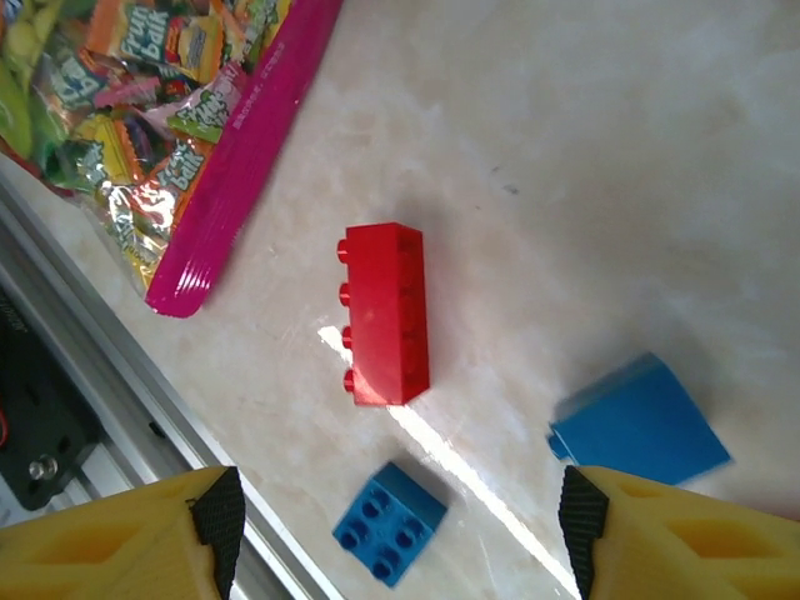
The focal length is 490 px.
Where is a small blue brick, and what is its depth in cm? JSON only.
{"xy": [389, 524], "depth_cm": 18.4}
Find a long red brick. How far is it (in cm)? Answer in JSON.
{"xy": [386, 313], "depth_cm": 16.9}
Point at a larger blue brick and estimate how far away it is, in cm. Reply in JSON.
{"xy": [640, 423], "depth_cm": 14.3}
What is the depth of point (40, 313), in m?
0.274
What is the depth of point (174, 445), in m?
0.254
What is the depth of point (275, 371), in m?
0.222
